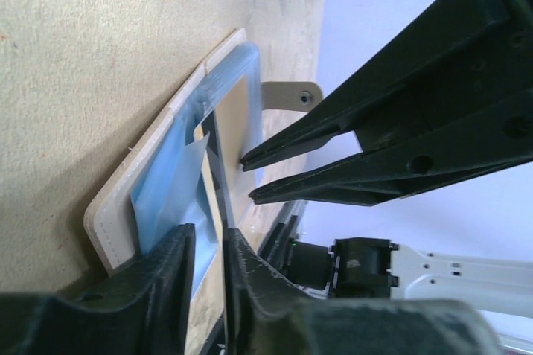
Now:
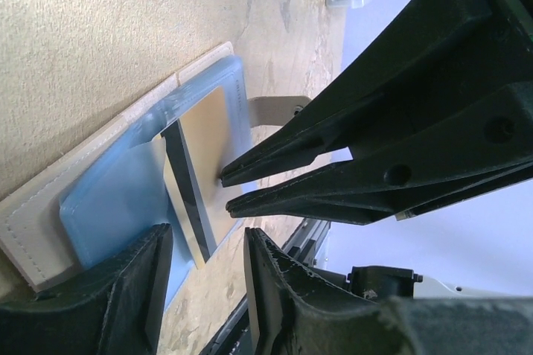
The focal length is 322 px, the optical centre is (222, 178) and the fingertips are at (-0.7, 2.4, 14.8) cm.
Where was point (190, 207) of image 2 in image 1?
[219, 193]
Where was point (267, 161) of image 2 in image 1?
[290, 147]
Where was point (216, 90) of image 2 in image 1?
[242, 79]
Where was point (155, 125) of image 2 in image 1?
[193, 115]
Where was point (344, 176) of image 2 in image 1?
[369, 166]
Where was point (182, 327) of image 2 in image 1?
[201, 304]
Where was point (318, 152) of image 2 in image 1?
[330, 138]
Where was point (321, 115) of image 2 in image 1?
[345, 104]
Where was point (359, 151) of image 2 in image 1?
[365, 136]
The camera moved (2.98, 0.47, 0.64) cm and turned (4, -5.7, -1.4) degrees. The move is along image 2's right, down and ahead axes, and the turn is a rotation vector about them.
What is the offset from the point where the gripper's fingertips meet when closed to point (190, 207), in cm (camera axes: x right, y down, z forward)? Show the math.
In image 1: (219, 193)
Lens distortion: small
With the camera's turn undone = (219, 193) rotated by (-4, 5.7, 1.4) degrees = (251, 216)
Shift in x = 251 - 190 = 61 px
Pixels from centre = 251 - 222 = 29 px
Depth = (focal length · move right - pixels from centre · move ahead) / shift = (322 · 2.98 - 29 · 0.64) / 61 = (959.56 - 18.56) / 61 = 941 / 61 = 15.4 cm
Right of the camera = (x - centre x) · depth / focal length = (190 - 222) · 15.4 / 322 = -1.5 cm
Down from the camera = (y - centre y) · depth / focal length = (207 - 178) · 15.4 / 322 = 1.4 cm
From the fingertips = (right, down, depth) - fingertips = (-1.5, 1.4, 15.4) - (-0.7, 2.4, 14.8) = (-0.8, -1.0, 0.6) cm
Between the fingers? maybe
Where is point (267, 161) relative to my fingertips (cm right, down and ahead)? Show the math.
In image 1: (290, 147)
Lens distortion: small
With the camera's turn undone = (290, 147) rotated by (-4, 5.7, 1.4) degrees = (324, 171)
Shift in x = 324 - 267 = 57 px
Pixels from centre = 324 - 222 = 102 px
Depth = (focal length · move right - pixels from centre · move ahead) / shift = (322 · 2.98 - 102 · 0.64) / 57 = (959.56 - 65.28) / 57 = 894.28 / 57 = 15.7 cm
Right of the camera = (x - centre x) · depth / focal length = (267 - 222) · 15.7 / 322 = 2.2 cm
Down from the camera = (y - centre y) · depth / focal length = (161 - 178) · 15.7 / 322 = -0.8 cm
From the fingertips = (right, down, depth) - fingertips = (2.2, -0.8, 15.7) - (-0.7, 2.4, 14.8) = (2.9, -3.2, 0.9) cm
Between the fingers? no
